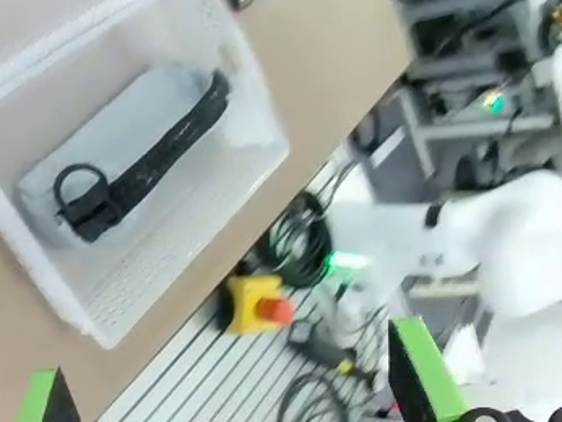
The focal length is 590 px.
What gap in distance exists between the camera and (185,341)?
774 millimetres

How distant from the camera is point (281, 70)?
71.9 cm

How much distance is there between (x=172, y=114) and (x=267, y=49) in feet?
0.67

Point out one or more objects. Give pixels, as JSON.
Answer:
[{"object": "pouch", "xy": [130, 142]}]

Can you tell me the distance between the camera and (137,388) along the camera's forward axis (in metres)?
0.71

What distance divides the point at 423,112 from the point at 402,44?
209.3 centimetres

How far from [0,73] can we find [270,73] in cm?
38.0

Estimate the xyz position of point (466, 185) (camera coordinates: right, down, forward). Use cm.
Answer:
(100.8, -12.9, 308.8)

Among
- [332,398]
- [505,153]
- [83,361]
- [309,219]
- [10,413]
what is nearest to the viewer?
[10,413]

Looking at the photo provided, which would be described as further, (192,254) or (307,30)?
(307,30)

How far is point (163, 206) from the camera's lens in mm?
572

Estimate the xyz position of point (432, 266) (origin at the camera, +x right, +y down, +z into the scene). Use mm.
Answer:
(231, 85, 875)

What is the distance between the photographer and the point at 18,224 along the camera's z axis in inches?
15.03

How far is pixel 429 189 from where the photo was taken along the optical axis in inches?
116.62

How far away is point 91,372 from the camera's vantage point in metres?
0.51

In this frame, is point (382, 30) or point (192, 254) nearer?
point (192, 254)

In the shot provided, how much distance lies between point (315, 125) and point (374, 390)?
600 millimetres

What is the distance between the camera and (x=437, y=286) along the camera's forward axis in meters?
2.76
